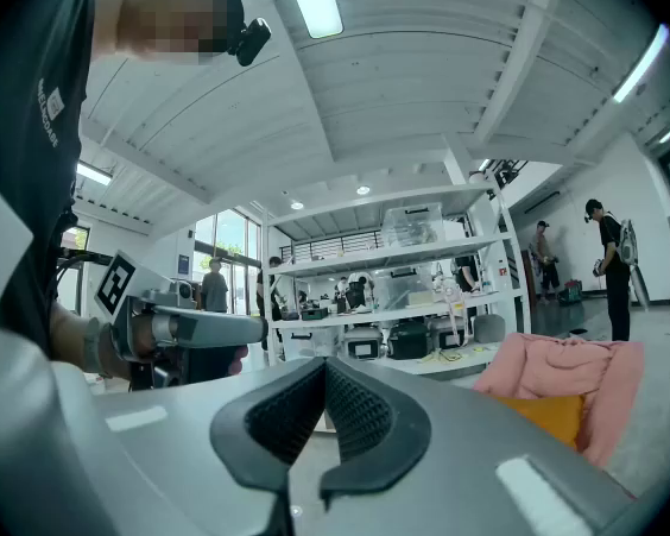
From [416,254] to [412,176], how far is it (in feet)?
13.036

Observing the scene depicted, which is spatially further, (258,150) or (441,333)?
(258,150)

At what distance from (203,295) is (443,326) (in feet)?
11.317

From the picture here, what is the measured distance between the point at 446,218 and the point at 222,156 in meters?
2.676

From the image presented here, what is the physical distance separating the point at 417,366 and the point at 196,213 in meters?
3.625

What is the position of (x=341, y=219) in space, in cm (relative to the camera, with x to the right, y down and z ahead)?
(6.1, -44.7, 161.4)

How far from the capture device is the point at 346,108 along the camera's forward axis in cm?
143.2

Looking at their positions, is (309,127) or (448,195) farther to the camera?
(309,127)

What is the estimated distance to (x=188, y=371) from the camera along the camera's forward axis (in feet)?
0.440

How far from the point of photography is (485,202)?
1.489 m

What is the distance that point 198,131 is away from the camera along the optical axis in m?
1.331

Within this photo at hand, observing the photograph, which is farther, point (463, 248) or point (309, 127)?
point (309, 127)

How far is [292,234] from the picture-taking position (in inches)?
72.18

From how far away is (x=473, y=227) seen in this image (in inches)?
63.34

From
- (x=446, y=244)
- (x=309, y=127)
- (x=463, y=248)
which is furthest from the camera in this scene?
(x=309, y=127)

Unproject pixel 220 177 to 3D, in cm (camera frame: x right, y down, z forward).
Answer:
(-159.4, -127.4, 209.0)

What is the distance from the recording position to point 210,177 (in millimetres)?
2038

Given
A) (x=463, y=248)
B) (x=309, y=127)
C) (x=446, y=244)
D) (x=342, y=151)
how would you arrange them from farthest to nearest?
(x=342, y=151) → (x=309, y=127) → (x=463, y=248) → (x=446, y=244)

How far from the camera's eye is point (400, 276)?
3.850 ft

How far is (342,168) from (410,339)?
191.8 centimetres

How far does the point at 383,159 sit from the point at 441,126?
0.861m

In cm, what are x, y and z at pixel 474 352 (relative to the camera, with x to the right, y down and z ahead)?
(101.2, 60.4, 104.9)

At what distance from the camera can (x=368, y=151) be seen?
6.162 feet
